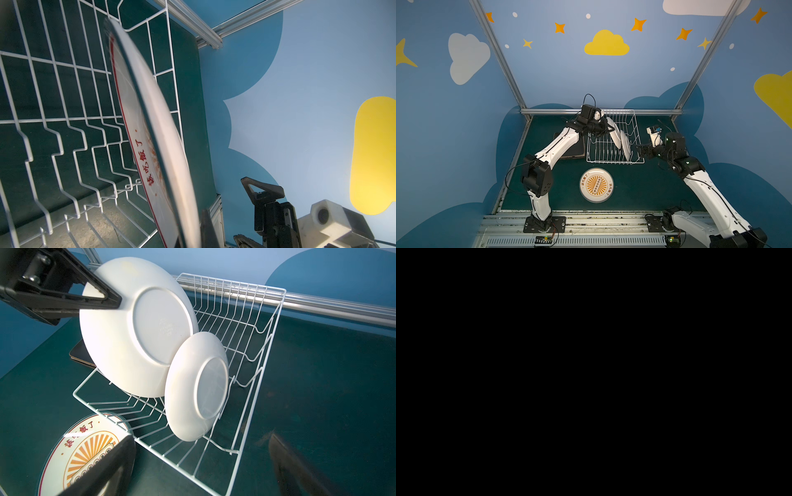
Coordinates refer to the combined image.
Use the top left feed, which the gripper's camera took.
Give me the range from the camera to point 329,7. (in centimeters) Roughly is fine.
42 centimetres
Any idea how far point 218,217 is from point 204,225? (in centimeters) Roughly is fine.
75 centimetres
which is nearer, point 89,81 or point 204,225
Point 204,225
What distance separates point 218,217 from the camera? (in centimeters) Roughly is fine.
72 centimetres
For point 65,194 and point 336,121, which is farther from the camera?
Point 336,121
